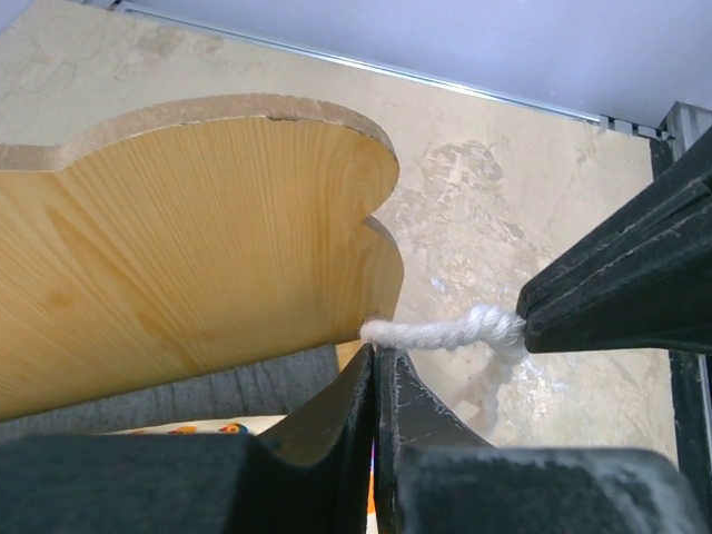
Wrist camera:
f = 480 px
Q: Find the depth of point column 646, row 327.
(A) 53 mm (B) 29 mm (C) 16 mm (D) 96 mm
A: D
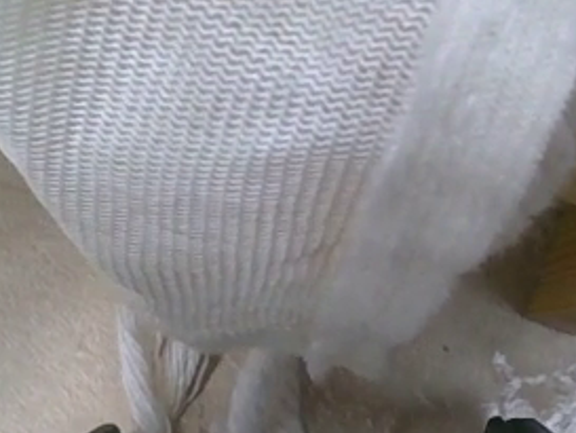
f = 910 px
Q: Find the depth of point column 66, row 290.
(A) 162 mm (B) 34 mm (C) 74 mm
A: A
